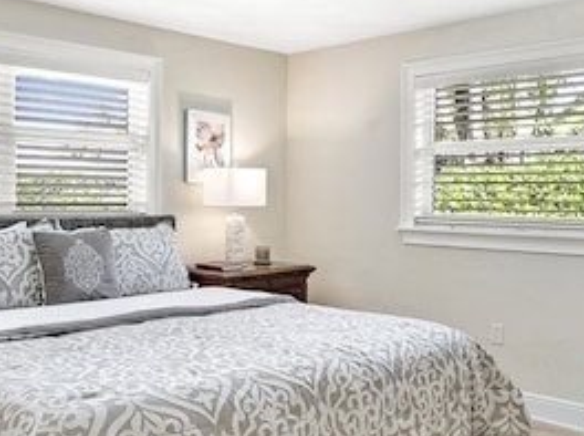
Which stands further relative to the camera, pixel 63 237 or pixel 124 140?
pixel 124 140

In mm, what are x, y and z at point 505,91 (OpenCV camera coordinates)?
(1283, -773, 4428)

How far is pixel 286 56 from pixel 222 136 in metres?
0.95

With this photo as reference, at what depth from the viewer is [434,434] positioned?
8.92 feet

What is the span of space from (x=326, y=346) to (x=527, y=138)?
7.82ft

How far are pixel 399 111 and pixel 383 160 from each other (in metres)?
0.34

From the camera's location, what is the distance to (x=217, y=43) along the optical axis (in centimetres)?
496

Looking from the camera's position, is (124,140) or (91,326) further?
(124,140)

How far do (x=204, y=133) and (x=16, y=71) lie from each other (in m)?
1.40

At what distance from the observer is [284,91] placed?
5.48 metres

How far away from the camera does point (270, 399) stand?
2.10 meters

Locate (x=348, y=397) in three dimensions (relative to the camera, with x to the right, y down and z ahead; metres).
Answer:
(0.18, 0.59, 2.36)

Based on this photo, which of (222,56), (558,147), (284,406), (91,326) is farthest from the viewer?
(222,56)

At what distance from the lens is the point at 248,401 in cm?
204

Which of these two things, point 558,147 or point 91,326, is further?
point 558,147

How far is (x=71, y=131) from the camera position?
13.5 ft

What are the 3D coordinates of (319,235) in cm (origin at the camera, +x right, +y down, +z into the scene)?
(19, 13, 528)

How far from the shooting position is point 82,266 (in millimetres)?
3325

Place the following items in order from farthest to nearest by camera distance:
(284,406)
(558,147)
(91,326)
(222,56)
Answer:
(222,56) > (558,147) > (91,326) > (284,406)

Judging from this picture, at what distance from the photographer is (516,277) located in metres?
4.32

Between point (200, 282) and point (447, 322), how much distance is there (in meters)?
1.60

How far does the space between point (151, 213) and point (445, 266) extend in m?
1.93

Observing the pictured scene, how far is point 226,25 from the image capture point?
4.57m
